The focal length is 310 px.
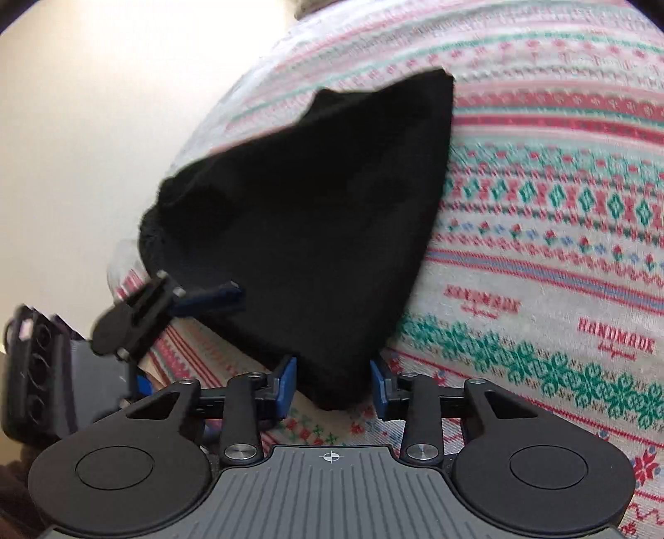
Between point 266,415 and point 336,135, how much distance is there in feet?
0.672

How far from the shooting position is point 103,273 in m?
1.124

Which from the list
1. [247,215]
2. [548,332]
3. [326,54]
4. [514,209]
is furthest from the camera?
[326,54]

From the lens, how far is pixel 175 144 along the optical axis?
1.198 m

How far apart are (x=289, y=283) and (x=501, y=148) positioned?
163 millimetres

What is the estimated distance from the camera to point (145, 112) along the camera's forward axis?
103.4cm

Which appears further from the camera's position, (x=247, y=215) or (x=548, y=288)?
(x=247, y=215)

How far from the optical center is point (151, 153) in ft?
3.700

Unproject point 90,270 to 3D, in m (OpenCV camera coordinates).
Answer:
(-1.117, -0.072, 1.077)

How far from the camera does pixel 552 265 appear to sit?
121 mm

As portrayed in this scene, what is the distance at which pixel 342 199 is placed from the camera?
0.712 feet

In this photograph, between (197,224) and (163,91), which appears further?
(163,91)

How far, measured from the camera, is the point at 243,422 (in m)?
0.068

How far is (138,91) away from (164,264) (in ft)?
4.168

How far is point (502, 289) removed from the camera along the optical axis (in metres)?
0.134

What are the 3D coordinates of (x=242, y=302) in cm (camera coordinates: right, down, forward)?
(-6.6, 1.2, 21.4)

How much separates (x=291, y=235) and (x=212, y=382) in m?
0.136

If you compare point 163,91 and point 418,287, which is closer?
point 418,287

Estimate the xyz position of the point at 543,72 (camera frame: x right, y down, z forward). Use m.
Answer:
(0.168, -0.173, 0.160)

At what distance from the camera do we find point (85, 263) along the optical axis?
41.86 inches

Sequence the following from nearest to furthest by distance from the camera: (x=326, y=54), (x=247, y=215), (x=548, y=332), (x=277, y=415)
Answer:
(x=277, y=415) → (x=548, y=332) → (x=247, y=215) → (x=326, y=54)

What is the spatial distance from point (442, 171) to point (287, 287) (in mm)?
123

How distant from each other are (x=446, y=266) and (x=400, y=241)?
3.1 centimetres
